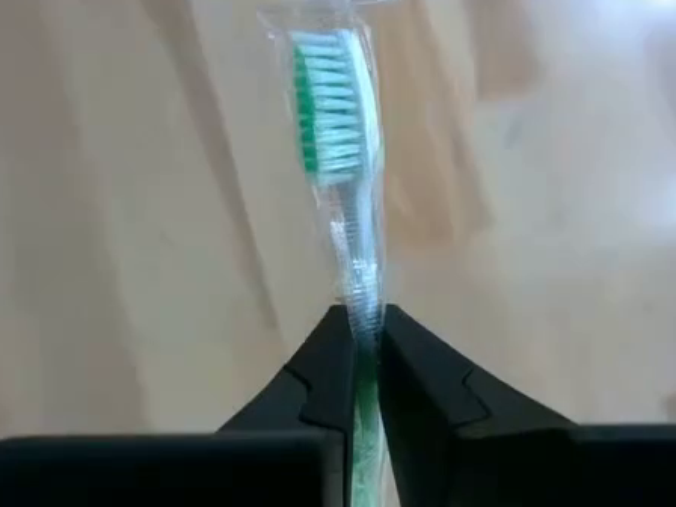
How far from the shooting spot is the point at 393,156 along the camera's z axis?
0.558ft

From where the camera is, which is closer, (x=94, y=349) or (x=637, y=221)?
(x=94, y=349)

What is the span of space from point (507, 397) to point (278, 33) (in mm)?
145

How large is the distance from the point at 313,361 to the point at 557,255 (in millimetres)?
132

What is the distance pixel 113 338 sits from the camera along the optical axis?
0.149 metres

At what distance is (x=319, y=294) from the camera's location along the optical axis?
0.529ft

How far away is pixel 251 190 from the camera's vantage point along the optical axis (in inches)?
6.33

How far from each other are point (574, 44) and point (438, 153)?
0.073 metres

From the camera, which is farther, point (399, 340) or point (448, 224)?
point (448, 224)

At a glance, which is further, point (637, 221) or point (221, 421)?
point (637, 221)

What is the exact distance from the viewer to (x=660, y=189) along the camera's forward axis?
0.189m

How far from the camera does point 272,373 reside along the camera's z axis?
15.6 cm

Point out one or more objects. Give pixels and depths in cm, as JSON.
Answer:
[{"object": "green-bristled toothbrush", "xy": [332, 116], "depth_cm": 10.0}]

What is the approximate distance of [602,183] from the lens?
184mm

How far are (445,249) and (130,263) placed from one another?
0.342 feet

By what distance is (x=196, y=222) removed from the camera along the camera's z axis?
157 millimetres

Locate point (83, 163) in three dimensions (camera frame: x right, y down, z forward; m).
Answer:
(-0.081, -0.028, 0.152)

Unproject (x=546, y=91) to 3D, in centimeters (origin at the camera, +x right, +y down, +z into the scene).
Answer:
(7.8, -6.1, 18.4)
